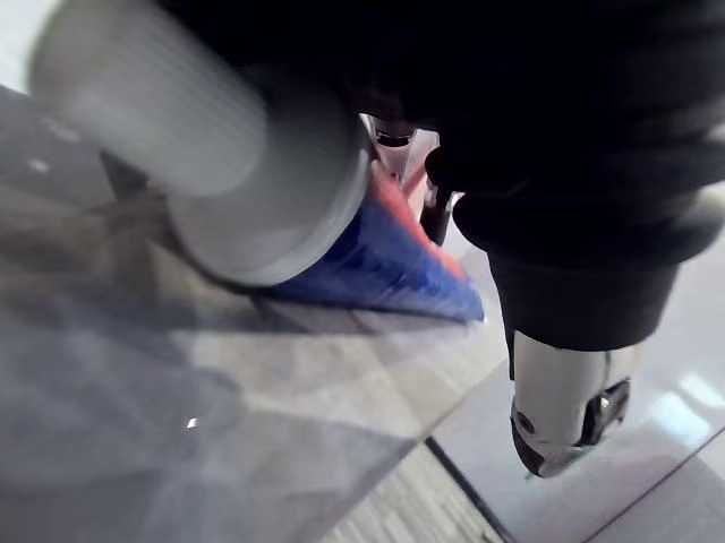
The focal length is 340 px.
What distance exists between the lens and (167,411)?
12.4 cm

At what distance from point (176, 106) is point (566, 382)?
172mm

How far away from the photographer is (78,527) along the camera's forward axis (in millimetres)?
84

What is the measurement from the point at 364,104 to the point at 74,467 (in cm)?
11.5

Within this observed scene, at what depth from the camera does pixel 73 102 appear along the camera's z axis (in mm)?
77

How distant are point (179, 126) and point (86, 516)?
3.90 inches

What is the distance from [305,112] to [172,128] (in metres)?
0.034

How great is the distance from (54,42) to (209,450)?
12.6cm

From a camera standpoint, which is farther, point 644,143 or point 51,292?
point 51,292

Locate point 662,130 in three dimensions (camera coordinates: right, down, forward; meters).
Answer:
(0.064, -0.034, 0.075)

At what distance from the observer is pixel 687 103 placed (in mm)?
72

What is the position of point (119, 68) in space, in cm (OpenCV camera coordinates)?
(-5.7, -4.8, 7.6)

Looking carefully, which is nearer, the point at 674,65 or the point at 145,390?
the point at 674,65

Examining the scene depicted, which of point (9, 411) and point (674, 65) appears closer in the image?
point (674, 65)

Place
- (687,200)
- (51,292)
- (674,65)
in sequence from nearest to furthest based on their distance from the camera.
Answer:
(674,65)
(687,200)
(51,292)

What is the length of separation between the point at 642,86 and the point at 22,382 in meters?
0.173

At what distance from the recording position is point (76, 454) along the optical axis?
0.091 metres

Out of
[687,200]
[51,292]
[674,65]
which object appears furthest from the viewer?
[51,292]

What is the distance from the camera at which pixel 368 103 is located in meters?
0.077

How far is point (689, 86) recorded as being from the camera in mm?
70

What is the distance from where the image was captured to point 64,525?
83 millimetres

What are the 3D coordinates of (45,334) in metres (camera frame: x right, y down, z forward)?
(-0.098, 0.016, 0.103)

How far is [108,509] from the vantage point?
8.2 centimetres
